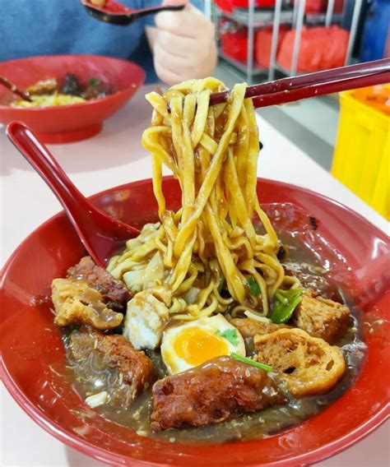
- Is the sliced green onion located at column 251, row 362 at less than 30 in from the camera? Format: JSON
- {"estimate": true}
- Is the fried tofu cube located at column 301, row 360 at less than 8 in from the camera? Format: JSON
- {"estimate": false}
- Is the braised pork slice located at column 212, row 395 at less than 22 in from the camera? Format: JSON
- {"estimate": true}
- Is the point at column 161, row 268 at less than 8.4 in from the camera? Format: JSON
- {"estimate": false}
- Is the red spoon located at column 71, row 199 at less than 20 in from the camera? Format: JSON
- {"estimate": true}
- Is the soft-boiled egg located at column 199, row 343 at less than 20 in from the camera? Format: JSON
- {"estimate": true}
